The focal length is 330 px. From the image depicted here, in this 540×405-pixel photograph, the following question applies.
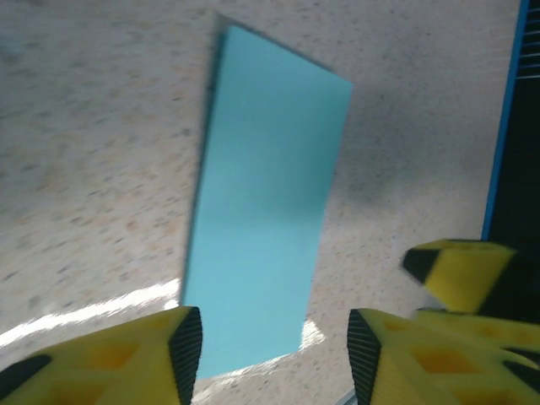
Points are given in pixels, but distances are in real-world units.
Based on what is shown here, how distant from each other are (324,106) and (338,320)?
186mm

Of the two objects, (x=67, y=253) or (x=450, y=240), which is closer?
(x=67, y=253)

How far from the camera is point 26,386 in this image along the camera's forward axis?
0.055m

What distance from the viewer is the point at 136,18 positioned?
0.452 feet

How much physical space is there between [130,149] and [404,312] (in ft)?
1.230

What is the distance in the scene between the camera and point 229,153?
0.182 m

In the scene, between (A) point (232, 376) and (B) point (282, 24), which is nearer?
(B) point (282, 24)

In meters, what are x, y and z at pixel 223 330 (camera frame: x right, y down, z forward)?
(-0.029, 0.079, 0.201)

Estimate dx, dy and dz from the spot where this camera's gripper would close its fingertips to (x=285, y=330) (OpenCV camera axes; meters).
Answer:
(0.010, 0.061, 0.151)

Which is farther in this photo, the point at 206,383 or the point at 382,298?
the point at 382,298

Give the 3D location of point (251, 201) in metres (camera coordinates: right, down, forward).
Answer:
(-0.011, 0.000, 0.199)

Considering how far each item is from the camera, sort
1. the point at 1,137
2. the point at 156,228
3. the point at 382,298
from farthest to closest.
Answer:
1. the point at 382,298
2. the point at 156,228
3. the point at 1,137

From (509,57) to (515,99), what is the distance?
86 millimetres

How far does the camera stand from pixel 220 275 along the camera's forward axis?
0.633 feet

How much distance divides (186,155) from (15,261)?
0.270 ft

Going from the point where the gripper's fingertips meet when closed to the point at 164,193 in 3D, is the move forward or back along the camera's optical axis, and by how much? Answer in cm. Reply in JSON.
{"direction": "forward", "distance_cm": 6.7}

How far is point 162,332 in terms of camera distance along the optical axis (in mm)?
73

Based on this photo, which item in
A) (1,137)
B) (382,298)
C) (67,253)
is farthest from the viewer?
(382,298)

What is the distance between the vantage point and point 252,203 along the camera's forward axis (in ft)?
0.658

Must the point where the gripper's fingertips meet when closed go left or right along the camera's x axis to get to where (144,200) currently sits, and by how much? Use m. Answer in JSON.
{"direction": "left", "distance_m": 0.060}

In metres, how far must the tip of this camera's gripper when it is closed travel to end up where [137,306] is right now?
0.096

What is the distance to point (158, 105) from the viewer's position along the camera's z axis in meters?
0.151

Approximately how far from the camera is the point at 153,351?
0.065 meters

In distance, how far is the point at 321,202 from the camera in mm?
247

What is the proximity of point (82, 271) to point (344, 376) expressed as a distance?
0.909 ft

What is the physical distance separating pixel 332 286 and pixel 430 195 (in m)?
0.195

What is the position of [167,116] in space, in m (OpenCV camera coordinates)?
(-0.048, -0.041, 0.155)
